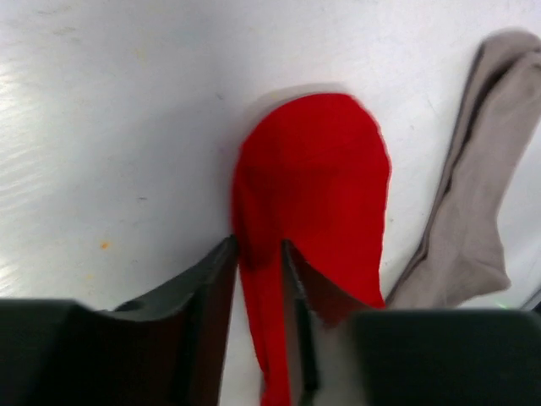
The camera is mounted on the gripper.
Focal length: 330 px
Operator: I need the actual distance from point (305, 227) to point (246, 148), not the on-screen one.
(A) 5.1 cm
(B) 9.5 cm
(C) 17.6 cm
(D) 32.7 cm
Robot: (A)
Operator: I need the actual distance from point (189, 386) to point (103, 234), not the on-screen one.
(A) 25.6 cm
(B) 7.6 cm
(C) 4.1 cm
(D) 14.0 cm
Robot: (B)
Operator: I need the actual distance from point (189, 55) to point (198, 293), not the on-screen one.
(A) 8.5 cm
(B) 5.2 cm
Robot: (A)
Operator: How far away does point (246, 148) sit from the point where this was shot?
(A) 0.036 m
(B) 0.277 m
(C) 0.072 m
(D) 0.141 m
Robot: (D)
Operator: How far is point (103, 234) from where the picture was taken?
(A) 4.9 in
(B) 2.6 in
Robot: (A)
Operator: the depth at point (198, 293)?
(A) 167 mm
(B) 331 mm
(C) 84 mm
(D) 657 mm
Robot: (C)
